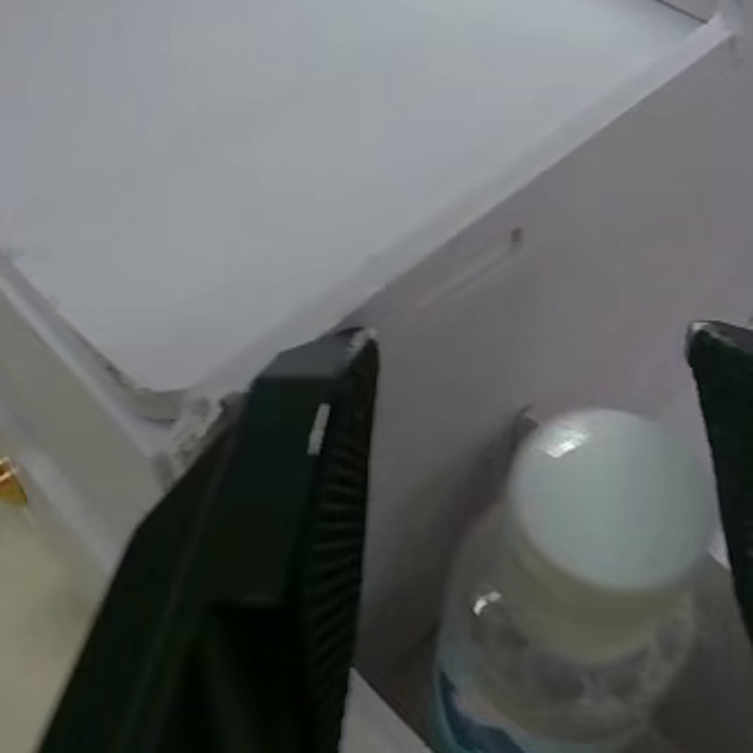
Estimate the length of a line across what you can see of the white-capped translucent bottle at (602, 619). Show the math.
Actual size: about 3.5 cm
Edge pixels: (444, 592), (693, 636)
Size in pixels = sqrt((693 - 444)^2 + (636 - 592)^2) = 253 px
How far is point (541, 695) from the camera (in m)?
0.118
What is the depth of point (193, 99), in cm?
14.3
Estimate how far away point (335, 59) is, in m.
0.152
